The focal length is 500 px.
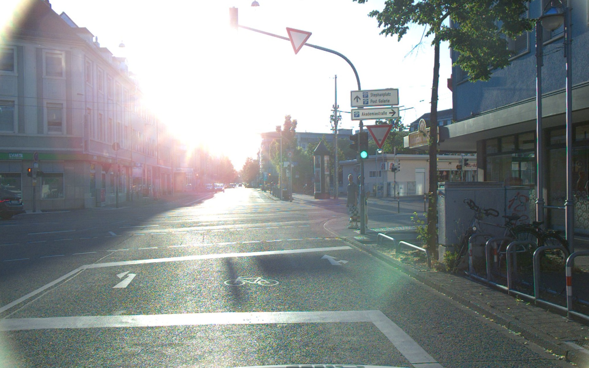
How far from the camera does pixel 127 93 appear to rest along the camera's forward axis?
49052 millimetres

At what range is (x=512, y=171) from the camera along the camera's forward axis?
21.9 meters

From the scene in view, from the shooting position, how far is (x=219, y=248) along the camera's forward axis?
12061 mm

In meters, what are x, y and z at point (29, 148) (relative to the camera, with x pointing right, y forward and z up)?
(-18.17, 33.42, 2.10)

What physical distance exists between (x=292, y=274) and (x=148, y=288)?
2507 millimetres

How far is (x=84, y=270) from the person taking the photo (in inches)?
355

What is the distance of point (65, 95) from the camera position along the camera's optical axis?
3456 cm

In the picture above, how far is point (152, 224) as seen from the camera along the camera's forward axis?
19.2 metres

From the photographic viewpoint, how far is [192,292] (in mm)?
7183

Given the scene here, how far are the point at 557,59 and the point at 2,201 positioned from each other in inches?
913

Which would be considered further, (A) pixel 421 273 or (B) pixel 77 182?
(B) pixel 77 182

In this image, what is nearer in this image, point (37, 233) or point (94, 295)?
point (94, 295)

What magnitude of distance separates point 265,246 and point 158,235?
465 cm

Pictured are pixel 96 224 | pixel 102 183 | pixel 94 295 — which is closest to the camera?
pixel 94 295

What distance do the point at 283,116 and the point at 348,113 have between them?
125ft

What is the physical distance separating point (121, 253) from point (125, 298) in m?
4.61

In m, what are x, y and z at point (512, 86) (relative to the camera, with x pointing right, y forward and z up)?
(6.61, 15.33, 2.78)

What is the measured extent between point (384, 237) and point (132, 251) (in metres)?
6.24

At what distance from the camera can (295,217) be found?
75.7 feet

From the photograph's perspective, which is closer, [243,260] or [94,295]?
[94,295]

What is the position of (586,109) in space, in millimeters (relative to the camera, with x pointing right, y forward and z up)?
(5847, 10084, 1380)

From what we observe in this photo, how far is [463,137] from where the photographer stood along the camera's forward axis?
53.6 ft

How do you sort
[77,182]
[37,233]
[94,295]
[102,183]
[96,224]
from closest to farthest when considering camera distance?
[94,295] < [37,233] < [96,224] < [77,182] < [102,183]
